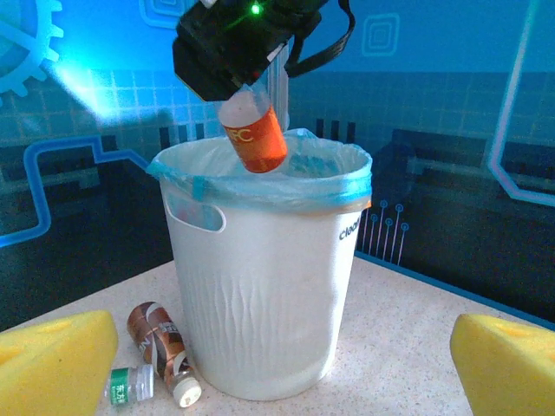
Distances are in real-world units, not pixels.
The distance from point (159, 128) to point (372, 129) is 44cm.
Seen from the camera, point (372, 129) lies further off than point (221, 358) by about 33cm.
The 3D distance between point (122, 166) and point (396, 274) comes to 60cm.
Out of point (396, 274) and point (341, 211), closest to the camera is point (341, 211).
